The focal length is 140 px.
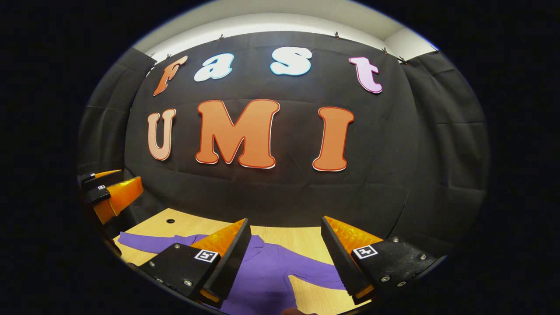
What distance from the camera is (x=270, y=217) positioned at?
0.66m

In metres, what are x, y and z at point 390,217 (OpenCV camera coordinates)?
(0.705, 0.412, 0.625)

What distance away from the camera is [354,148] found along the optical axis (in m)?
0.56

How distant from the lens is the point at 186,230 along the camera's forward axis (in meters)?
0.50

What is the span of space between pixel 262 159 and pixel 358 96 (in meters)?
0.54

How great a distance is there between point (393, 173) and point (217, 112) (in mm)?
929

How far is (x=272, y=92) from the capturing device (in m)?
0.50

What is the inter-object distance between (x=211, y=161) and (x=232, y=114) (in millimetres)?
242

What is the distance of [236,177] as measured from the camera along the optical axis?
0.58 metres

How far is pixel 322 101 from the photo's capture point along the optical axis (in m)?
0.51

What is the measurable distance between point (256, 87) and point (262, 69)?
10.8 centimetres

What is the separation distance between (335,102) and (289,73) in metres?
0.24

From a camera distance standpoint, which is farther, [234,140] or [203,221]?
[203,221]

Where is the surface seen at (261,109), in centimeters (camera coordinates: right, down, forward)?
(-7.6, -22.7, 50.7)

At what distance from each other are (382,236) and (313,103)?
1.04 meters

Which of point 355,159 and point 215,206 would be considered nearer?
point 355,159

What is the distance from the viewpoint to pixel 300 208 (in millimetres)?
640

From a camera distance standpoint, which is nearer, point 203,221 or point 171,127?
point 171,127

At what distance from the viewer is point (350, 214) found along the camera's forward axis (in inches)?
25.64

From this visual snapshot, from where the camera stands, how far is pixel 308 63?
471 millimetres

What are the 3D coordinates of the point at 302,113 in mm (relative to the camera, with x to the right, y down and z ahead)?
(86, -212, 517)
